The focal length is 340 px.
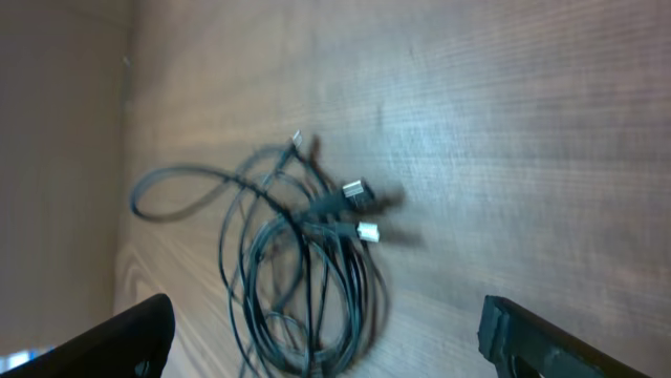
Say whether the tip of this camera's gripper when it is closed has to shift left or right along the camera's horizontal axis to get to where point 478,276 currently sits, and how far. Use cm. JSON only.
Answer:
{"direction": "right", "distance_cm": 6.1}

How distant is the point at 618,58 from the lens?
0.109m

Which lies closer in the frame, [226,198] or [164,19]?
[226,198]

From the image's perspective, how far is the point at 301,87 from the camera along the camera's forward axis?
241 millimetres

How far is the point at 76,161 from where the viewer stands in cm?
67.8

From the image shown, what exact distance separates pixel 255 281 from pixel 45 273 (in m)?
0.639

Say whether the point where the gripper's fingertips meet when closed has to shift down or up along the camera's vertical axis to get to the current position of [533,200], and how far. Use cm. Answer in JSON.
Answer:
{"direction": "up", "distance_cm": 3.0}

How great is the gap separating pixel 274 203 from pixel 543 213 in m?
0.180

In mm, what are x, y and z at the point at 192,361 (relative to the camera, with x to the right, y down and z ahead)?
(-154, 191, 372)

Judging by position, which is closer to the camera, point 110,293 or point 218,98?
point 218,98

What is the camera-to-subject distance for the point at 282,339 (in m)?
0.243

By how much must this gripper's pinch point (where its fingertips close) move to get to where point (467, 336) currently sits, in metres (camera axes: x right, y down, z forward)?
(0.057, 0.028, 0.048)

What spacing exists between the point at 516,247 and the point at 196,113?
366 mm

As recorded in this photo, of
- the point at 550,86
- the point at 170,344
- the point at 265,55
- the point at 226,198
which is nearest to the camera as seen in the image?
the point at 170,344

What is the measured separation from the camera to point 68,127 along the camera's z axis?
66.8cm

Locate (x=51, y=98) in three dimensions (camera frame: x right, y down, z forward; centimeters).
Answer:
(-54.2, -17.4, 65.0)

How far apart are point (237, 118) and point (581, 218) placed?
274 millimetres

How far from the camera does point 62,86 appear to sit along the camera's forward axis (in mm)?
659

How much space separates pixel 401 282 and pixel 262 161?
0.157m

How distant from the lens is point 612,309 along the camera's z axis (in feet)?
0.352

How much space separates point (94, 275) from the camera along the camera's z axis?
0.709 meters

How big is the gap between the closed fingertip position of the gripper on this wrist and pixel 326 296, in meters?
0.120

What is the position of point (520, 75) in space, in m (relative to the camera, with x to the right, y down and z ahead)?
(0.073, -0.044, 0.131)

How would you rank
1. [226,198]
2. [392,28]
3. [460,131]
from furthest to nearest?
[226,198], [392,28], [460,131]

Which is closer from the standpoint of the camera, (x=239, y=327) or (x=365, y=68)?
(x=365, y=68)

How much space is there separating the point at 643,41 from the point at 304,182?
0.177m

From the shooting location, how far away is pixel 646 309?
102 mm
